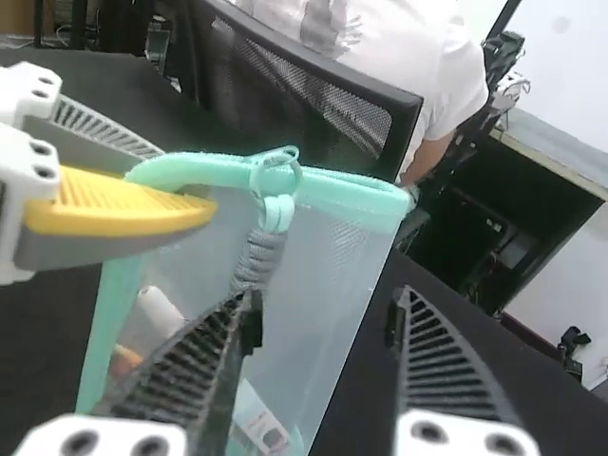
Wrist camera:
viewer distance to the point at (207,223): 7.0 inches
lens-to-point at (56,133) distance: 6.0 inches
lens-to-point at (76,76) distance: 23.8 inches
sensor-to-point at (209,413) distance: 3.2 inches
